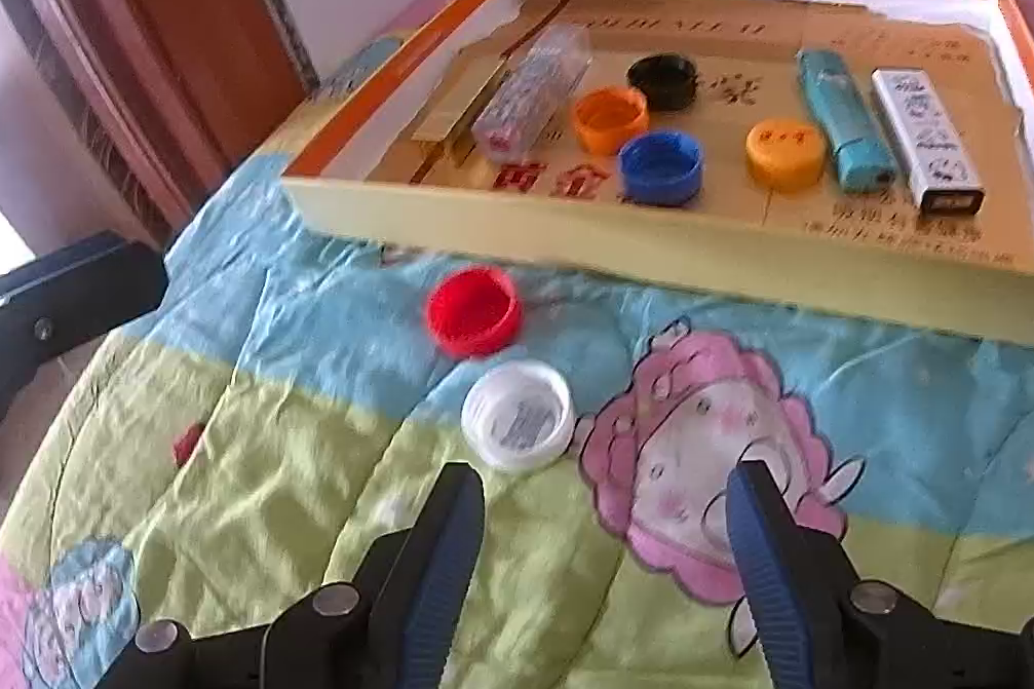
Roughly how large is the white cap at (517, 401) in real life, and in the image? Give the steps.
Physical size ≈ 3.2 cm
Edge pixels: (517, 360), (517, 471)
Size in pixels = 471 - 360 = 111 px
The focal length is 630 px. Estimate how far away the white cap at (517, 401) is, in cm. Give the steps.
Depth = focal length × physical size / size in pixels = 630 × 3.2 / 111 = 18.2 cm
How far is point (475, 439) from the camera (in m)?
0.173
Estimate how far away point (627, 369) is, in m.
0.188
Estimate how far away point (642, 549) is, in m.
0.153
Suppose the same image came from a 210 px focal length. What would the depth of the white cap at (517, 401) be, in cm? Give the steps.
Depth = focal length × physical size / size in pixels = 210 × 3.2 / 111 = 6.1 cm
